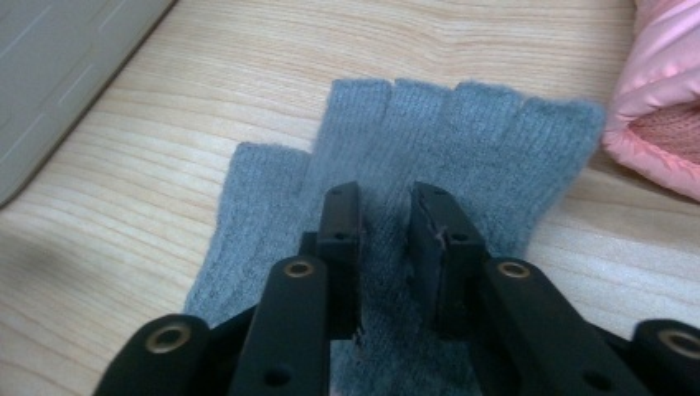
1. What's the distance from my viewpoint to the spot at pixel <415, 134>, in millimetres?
That's 111 millimetres.
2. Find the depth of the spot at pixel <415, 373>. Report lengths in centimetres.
Around 8.3 centimetres.
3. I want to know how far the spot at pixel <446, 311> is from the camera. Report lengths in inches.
Close to 3.0 inches.
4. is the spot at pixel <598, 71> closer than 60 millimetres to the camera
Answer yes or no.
no
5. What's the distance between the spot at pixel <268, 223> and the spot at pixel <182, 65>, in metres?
approx 0.117 metres
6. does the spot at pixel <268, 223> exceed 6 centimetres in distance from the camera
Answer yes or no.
yes
